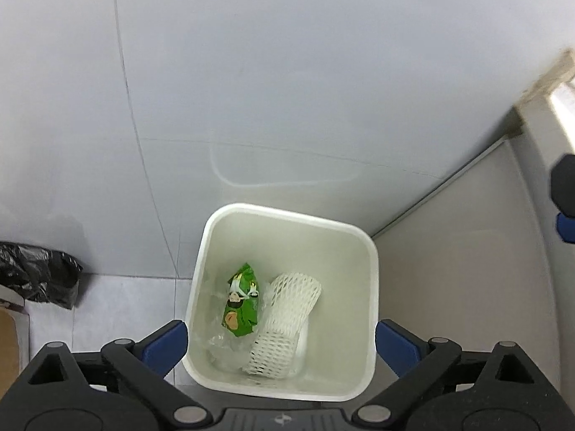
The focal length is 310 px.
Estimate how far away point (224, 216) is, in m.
0.319
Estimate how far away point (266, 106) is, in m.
0.206
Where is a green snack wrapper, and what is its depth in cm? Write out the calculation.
Position in the image: (242, 306)
Edge pixels: (237, 337), (249, 265)
Apparent size = sqrt((249 - 237)**2 + (337 - 265)**2) = 73 px
True size ~ 9.9 cm
Depth = focal length * true size / apparent size = 310 * 9.9 / 73 = 42.0 cm
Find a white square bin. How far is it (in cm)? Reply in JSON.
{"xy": [364, 255], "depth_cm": 34.6}
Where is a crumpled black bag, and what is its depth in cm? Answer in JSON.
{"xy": [31, 272], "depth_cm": 45.8}
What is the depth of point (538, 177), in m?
0.182
